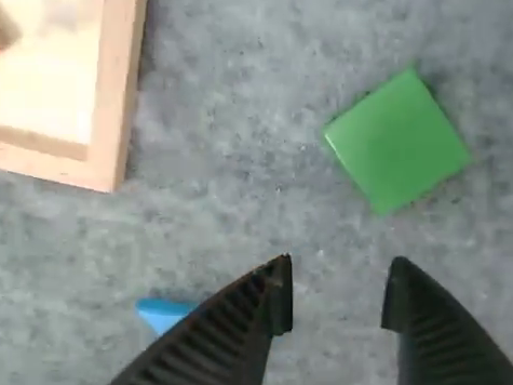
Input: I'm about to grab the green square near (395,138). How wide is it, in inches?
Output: 1.4 inches
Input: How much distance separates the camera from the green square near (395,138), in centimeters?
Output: 15.5 centimeters
